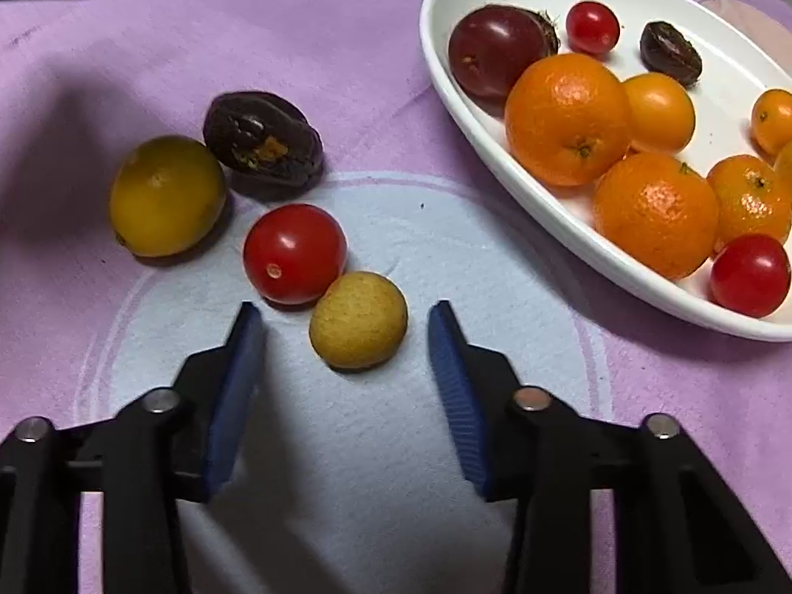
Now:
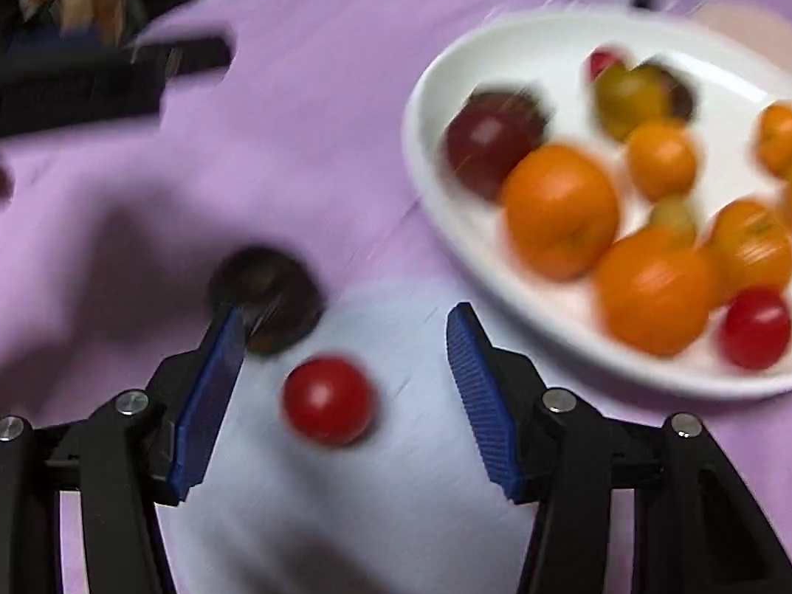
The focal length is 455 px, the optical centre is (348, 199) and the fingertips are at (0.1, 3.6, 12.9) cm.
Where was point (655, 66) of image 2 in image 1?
[666, 27]
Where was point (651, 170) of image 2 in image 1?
[651, 117]
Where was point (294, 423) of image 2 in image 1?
[260, 276]
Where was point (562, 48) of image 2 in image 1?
out of view
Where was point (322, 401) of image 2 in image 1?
[290, 249]
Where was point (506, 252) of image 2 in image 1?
[512, 147]
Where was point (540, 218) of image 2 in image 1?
[555, 116]
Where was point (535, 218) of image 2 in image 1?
[550, 115]
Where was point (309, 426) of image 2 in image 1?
[276, 278]
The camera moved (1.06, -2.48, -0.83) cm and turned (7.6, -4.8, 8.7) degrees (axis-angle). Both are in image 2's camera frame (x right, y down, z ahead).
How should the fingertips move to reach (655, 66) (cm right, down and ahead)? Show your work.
Match in image 1: (666, 27)
Lens distortion: too large to triangulate
Estimated depth ≈ 20.1 cm
Right of the camera ≈ 16.9 cm
Down from the camera ≈ -7.3 cm
From the fingertips = (right, down, depth) - fingertips = (16.9, -7.3, 20.1) - (0.1, 3.6, 12.9) = (16.8, -10.9, 7.2) cm
Between the fingers? no
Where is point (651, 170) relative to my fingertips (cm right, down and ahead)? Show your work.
Match in image 1: (651, 117)
Lens distortion: too large to triangulate
Estimated depth ≈ 15.2 cm
Right of the camera ≈ 12.1 cm
Down from the camera ≈ -1.2 cm
From the fingertips = (right, down, depth) - fingertips = (12.1, -1.2, 15.2) - (0.1, 3.6, 12.9) = (12.0, -4.8, 2.3) cm
Between the fingers? no
